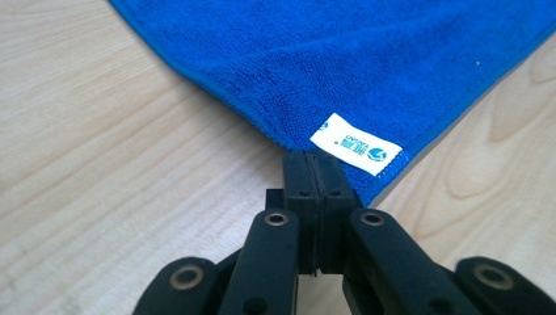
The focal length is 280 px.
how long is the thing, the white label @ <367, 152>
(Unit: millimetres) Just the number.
33
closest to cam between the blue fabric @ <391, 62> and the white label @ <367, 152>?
white label
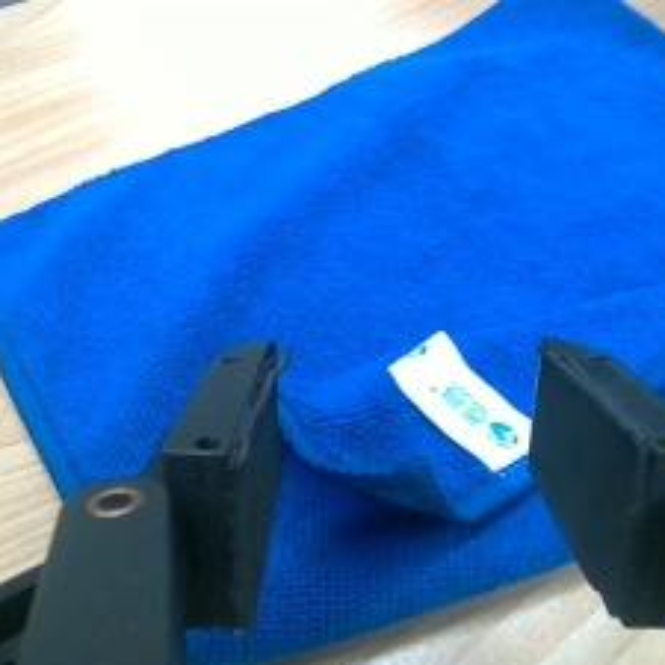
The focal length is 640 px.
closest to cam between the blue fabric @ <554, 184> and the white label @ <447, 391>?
white label
